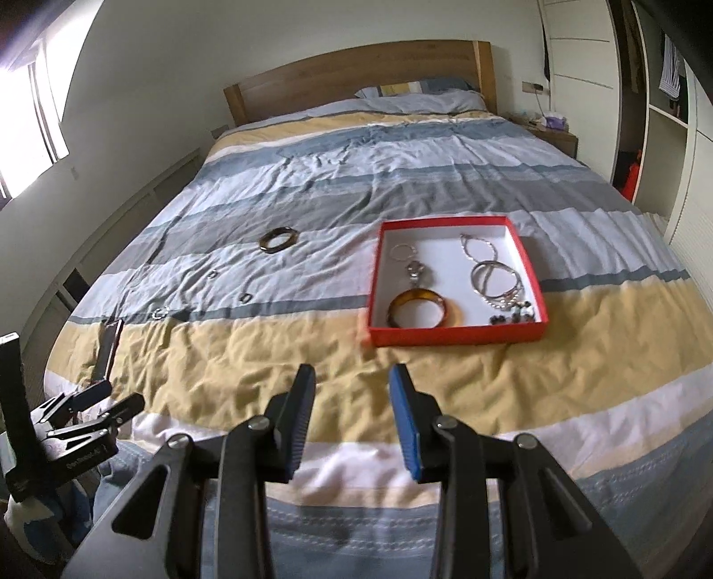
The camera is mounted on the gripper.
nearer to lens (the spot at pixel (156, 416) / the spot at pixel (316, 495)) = the spot at pixel (316, 495)
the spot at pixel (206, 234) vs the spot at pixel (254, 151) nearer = the spot at pixel (206, 234)
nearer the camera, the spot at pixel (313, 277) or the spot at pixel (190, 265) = the spot at pixel (313, 277)
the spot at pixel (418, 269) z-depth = 0.38 metres
